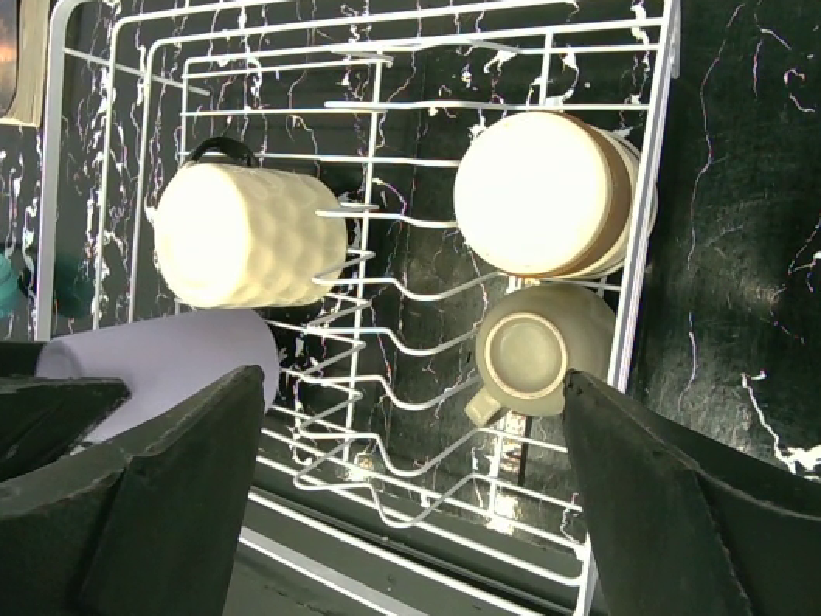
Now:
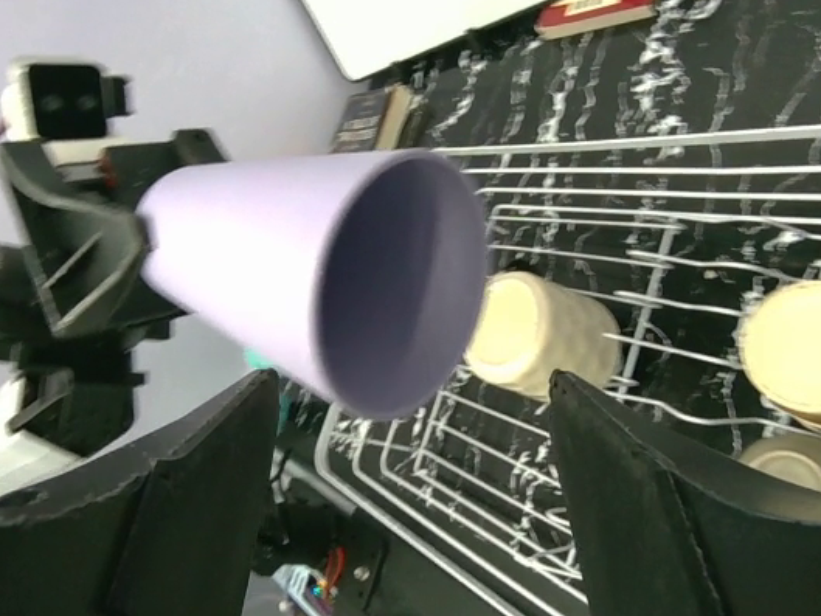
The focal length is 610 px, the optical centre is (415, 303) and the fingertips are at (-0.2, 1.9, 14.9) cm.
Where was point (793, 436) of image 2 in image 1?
[528, 291]
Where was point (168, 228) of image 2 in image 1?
out of view
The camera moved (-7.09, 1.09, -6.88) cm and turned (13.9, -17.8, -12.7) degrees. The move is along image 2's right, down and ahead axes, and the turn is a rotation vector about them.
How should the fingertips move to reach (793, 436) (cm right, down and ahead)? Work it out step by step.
In image 1: (528, 291)
Lens distortion: small
Without the rotation = (528, 291) rotated by (-13.9, 17.8, 12.7) degrees = (732, 502)
Parallax in y = 502 - 436 = 66 px
Pixels from centre = 502 - 303 = 199 px
Depth = (focal length × move down - pixels from centre × move ahead) / parallax = (610 × 1.09 - 199 × (-6.88)) / 66 = (664.9 - (-1369.12)) / 66 = 2034.02 / 66 = 30.8 cm
Right of the camera ≈ 19.3 cm
Down from the camera ≈ 6.9 cm
From the fingertips = (right, down, depth) - fingertips = (19.3, 6.9, 30.8) - (-0.2, 1.9, 14.9) = (19.5, 5.0, 15.9) cm
Would closing now pinch that exact spot? no
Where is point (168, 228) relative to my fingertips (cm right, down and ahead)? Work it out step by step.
In image 1: out of view, so can't triangulate
Depth ≈ 22.5 cm
Right of the camera = (x - centre x) × depth / focal length = (168 - 415) × 22.5 / 610 = -9.1 cm
Down from the camera = (y - centre y) × depth / focal length = (228 - 303) × 22.5 / 610 = -2.8 cm
From the fingertips = (right, down, depth) - fingertips = (-9.1, -2.8, 22.5) - (-0.2, 1.9, 14.9) = (-8.9, -4.7, 7.6) cm
Would closing now pinch that exact spot? no
